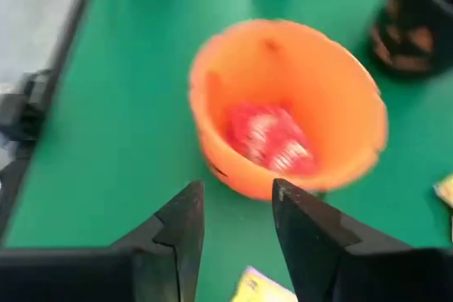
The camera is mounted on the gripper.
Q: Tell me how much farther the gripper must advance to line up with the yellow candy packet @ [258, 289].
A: around 13.3 cm
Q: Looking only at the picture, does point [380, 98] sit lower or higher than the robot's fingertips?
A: higher
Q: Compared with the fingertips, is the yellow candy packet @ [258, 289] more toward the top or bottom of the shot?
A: bottom
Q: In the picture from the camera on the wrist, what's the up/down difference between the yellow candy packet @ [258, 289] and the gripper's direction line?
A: 19.5 cm down
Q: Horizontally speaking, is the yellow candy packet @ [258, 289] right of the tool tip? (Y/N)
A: Y
